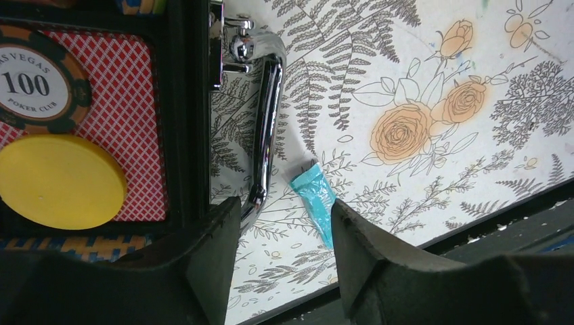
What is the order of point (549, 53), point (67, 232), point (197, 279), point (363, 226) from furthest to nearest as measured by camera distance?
point (549, 53) > point (67, 232) > point (363, 226) > point (197, 279)

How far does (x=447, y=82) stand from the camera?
165mm

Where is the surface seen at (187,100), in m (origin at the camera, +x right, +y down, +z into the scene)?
(-0.036, -0.023, 0.103)

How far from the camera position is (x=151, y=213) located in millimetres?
149

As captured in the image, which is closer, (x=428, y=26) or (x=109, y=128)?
(x=109, y=128)

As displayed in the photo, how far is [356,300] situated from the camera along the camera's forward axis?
0.09 m

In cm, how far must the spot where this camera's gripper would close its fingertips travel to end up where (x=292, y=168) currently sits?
3.4

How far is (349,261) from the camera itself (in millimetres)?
97

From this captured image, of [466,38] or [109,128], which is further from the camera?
[466,38]

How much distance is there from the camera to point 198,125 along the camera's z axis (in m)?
0.11

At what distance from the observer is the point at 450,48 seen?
0.15 metres

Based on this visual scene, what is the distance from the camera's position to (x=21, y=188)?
0.12 m

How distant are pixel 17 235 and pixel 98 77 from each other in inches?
3.60

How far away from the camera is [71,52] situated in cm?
10.5

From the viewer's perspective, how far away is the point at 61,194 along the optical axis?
12.8 cm

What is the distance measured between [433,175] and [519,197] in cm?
9.2

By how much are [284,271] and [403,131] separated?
0.450 ft

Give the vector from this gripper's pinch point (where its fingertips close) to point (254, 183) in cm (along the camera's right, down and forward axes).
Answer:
(-1.7, -0.8, 2.0)

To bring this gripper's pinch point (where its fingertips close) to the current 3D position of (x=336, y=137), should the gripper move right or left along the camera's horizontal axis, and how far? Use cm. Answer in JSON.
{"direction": "right", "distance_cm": 3.0}

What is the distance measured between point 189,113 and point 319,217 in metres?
0.12

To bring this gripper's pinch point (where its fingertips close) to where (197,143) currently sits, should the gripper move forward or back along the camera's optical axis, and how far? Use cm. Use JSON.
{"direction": "back", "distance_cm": 3.3}

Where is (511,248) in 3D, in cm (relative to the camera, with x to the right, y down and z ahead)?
(20.9, 7.8, 26.9)

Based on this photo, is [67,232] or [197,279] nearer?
[197,279]

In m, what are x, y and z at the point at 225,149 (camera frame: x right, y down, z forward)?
(-0.035, -0.009, 0.162)

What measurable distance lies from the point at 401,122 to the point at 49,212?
18.8 cm

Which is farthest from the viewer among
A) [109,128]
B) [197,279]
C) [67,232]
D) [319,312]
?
[319,312]

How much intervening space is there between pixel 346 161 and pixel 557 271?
5.93 inches
